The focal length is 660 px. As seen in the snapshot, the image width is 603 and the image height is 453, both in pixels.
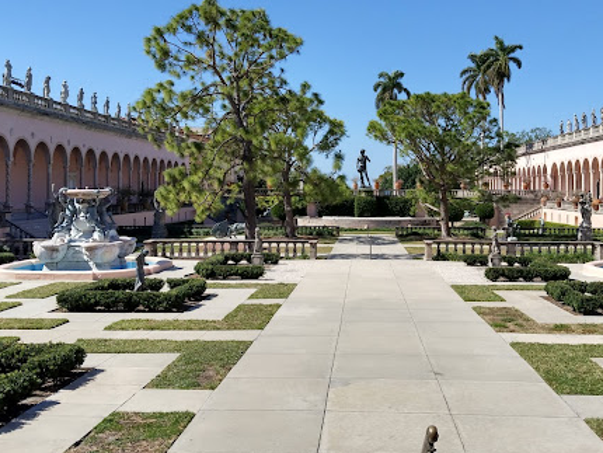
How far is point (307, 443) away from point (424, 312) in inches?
327

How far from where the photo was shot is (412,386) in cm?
897

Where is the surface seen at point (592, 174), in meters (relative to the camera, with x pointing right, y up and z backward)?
(29.00, 5.14, -64.57)

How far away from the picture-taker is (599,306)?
1437cm

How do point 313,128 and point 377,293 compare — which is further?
point 313,128

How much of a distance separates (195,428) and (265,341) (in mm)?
4449

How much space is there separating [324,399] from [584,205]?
25.9m

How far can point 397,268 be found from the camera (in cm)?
2365

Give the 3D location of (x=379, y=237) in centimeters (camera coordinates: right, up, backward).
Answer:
(473, -67, -4019)

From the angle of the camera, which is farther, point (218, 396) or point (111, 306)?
point (111, 306)

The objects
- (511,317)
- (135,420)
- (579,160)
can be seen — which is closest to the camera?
(135,420)

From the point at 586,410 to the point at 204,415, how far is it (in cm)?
452

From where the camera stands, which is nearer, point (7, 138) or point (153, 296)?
point (153, 296)

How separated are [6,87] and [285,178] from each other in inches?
693

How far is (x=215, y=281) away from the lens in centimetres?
2103

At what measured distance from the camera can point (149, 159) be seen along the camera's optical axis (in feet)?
219

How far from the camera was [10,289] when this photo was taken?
19.1m

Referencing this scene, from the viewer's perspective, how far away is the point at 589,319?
14.1 meters

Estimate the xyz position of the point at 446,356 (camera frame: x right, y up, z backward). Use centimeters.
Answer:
(231, -207, -1062)

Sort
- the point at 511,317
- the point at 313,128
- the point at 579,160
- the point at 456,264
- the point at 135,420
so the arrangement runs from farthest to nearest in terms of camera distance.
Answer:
the point at 579,160 → the point at 313,128 → the point at 456,264 → the point at 511,317 → the point at 135,420

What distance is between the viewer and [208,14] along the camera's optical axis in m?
27.5

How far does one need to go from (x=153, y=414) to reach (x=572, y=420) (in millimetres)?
4800

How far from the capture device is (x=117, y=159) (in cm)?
5824
